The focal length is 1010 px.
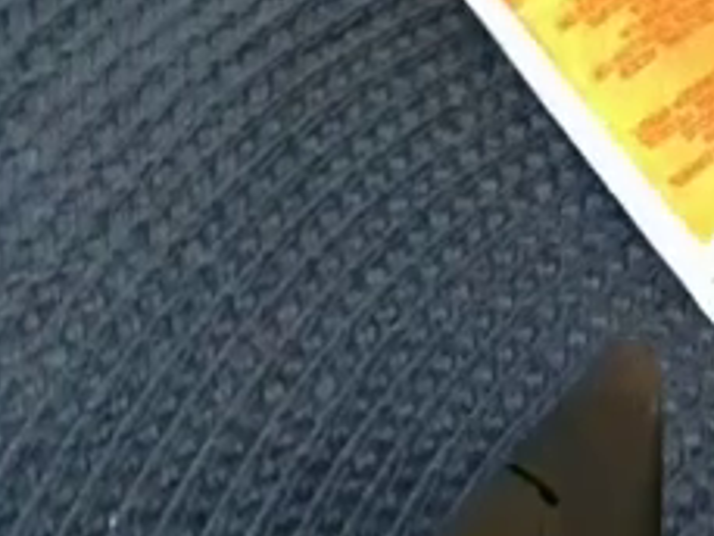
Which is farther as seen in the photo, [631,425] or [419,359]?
[419,359]

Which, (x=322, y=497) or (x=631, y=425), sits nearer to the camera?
(x=631, y=425)

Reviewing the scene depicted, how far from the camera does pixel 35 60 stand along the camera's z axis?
5.86 inches

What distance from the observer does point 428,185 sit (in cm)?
14.2

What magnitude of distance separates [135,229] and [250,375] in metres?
0.025

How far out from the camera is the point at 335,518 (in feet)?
0.427

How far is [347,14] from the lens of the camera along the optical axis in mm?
150

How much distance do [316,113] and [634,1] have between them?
0.163 ft

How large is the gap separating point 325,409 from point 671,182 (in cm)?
5.6

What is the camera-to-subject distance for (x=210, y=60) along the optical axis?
0.485 ft

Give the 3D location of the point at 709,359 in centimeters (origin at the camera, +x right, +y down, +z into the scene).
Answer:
(4.8, 1.3, 13.2)

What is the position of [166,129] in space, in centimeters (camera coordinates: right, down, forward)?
(-2.4, -1.9, 14.5)

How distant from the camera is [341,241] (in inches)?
5.51

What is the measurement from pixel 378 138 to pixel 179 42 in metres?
0.031

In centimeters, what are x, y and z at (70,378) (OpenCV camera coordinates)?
(-3.3, 1.3, 13.6)

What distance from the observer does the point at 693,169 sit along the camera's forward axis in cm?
13.8

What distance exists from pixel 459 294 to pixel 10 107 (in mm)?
64

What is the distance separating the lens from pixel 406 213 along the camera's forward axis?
5.54 inches

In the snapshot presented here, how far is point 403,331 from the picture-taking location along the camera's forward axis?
13.6 cm

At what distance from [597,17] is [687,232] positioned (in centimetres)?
3.5

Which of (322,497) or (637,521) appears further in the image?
(322,497)
